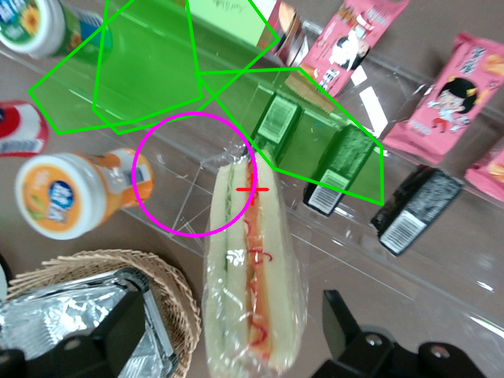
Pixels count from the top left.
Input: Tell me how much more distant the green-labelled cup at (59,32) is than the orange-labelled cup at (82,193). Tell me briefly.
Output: Around 2.3 inches deeper.
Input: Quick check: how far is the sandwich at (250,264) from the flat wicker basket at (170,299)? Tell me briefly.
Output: 10.7 inches
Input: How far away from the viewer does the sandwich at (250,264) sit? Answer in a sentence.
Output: It's about 7.2 inches away.
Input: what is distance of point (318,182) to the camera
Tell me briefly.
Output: Approximately 9.7 inches.
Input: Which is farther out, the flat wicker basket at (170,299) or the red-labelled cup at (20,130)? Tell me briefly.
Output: Looks like the flat wicker basket.
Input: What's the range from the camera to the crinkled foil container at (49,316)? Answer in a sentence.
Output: The crinkled foil container at (49,316) sits about 17.3 inches away.
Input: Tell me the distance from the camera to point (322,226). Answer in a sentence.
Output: Point (322,226) sits about 15.5 inches away.
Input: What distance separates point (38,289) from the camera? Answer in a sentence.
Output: It's roughly 16.5 inches from the lens.
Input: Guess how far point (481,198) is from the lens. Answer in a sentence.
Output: The depth is 13.8 inches.
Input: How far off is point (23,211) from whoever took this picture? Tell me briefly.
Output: 7.7 inches from the camera.
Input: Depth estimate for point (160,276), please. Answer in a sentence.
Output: That's 15.6 inches.
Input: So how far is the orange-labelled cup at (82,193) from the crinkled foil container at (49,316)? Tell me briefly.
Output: About 14.6 inches, straight-line.
